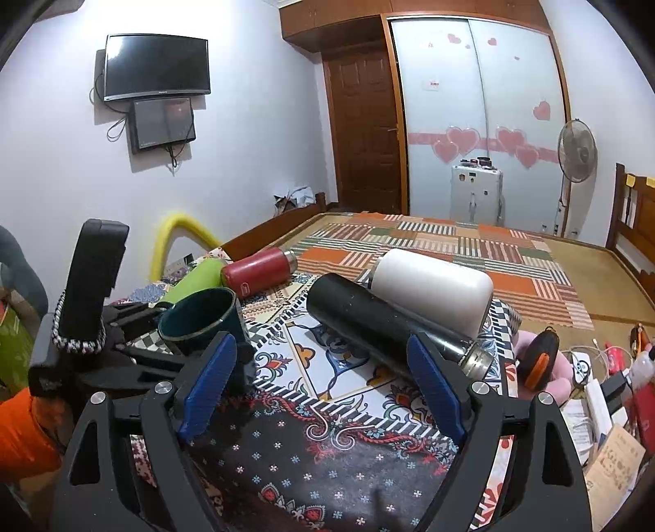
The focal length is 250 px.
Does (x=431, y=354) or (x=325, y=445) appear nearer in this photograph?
(x=431, y=354)

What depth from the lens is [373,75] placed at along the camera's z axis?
82.11 inches

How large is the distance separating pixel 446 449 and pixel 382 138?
2820 millimetres

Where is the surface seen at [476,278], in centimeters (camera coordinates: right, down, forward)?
(15.9, 0.7, 22.3)

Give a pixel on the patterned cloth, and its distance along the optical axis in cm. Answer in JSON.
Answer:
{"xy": [327, 462], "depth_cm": 15.6}

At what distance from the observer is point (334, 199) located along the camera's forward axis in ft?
10.061

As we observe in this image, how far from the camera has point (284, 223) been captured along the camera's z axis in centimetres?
124.1

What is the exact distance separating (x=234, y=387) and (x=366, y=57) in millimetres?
3096

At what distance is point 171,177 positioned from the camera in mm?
1210

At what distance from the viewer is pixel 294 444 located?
173 mm

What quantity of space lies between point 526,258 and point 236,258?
1179 millimetres

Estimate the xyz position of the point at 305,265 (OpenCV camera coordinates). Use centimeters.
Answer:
(-5.5, -2.1, 92.8)

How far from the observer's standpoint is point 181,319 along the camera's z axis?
20.5 cm

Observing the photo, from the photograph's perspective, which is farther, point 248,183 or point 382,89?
point 382,89

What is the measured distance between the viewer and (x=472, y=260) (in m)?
0.811

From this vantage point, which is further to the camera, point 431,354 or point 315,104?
point 315,104

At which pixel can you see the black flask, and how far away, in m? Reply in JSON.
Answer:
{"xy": [385, 327], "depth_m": 0.220}

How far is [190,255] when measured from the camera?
144.5 centimetres

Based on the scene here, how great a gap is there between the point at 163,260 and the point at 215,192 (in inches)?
23.00
